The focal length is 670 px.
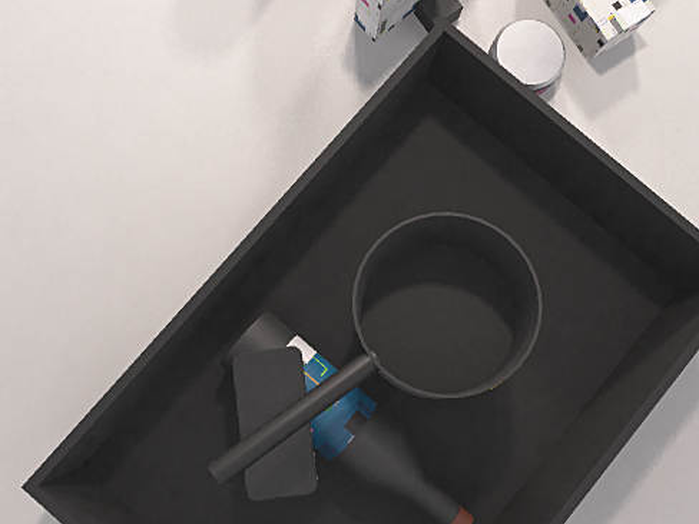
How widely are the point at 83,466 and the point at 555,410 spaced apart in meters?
0.520

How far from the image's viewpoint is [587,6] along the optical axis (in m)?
0.757

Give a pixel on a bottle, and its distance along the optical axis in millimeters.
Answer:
(360, 434), 653 millimeters

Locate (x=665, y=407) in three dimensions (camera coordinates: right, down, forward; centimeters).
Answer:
(35.8, 16.5, 75.2)

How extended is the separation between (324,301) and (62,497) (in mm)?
326

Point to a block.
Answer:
(437, 7)

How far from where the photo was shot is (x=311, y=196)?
2.339 feet

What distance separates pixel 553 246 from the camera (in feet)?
2.524

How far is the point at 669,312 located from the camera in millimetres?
738

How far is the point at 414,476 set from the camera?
26.26 inches

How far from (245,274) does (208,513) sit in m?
0.261

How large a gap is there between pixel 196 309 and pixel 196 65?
0.315 meters

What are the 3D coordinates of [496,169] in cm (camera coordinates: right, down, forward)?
(17.0, -10.7, 77.9)

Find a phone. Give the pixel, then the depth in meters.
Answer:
(259, 401), 0.645 meters

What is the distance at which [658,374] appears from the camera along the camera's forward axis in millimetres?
650

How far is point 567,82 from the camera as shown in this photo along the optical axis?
0.802 m

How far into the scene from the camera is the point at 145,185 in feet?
2.485

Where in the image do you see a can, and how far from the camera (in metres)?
(530, 53), 0.767 metres
